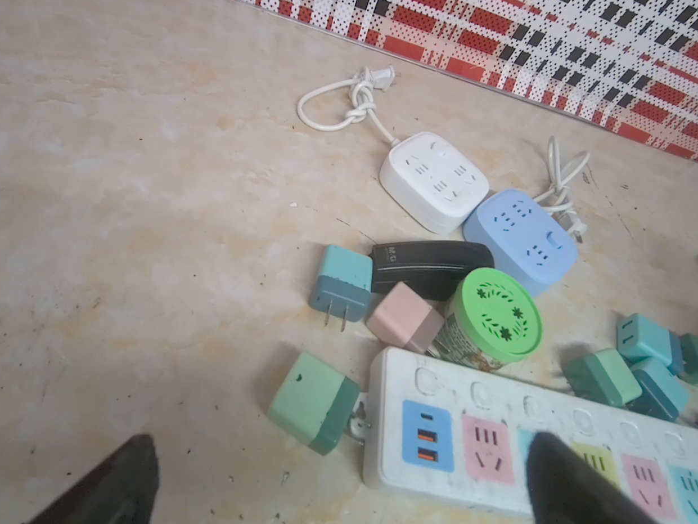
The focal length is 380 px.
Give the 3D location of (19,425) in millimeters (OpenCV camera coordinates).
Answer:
(-176, 81, 203)

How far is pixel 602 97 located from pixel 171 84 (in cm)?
71.7

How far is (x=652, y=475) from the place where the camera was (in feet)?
0.920

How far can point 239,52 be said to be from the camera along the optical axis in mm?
437

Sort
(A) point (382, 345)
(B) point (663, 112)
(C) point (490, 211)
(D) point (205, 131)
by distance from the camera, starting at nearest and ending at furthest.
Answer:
(A) point (382, 345) < (D) point (205, 131) < (C) point (490, 211) < (B) point (663, 112)

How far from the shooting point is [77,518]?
2.75 inches

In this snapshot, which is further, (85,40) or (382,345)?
(85,40)

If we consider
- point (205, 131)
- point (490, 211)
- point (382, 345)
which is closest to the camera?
point (382, 345)

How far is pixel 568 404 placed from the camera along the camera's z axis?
28.8 cm

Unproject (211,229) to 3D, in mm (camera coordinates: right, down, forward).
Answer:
(-111, -25, 301)

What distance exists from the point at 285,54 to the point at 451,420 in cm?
42.8

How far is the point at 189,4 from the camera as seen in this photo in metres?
0.456

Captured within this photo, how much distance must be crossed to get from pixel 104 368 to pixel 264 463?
4.30 inches

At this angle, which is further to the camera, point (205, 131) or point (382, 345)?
point (205, 131)

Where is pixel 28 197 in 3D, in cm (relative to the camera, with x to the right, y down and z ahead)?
(-23.0, -4.3, 26.5)

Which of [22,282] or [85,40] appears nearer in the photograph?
[22,282]

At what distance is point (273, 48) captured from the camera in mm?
465

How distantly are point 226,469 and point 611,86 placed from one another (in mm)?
802

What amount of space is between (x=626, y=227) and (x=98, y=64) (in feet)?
2.107

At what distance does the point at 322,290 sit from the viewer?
0.276 meters

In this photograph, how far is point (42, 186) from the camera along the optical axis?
27.3cm

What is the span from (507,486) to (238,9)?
1.843 feet

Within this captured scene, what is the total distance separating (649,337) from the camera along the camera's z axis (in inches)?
14.33
